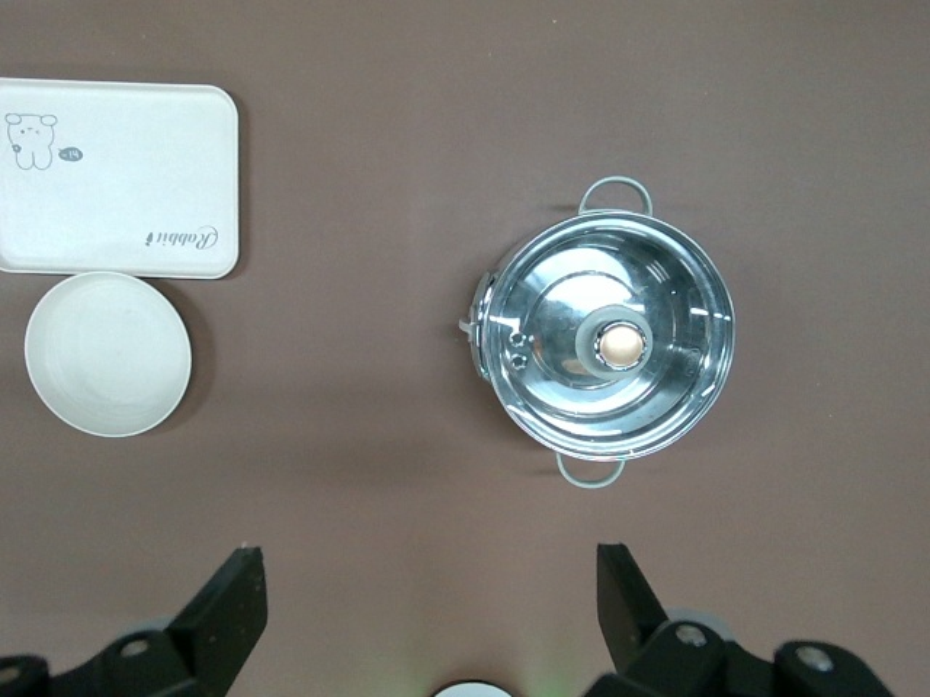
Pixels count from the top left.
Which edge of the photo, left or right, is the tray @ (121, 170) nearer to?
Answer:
left
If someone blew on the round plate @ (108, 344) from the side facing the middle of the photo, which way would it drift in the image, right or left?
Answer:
left
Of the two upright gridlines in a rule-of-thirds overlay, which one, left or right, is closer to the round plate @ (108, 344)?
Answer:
left
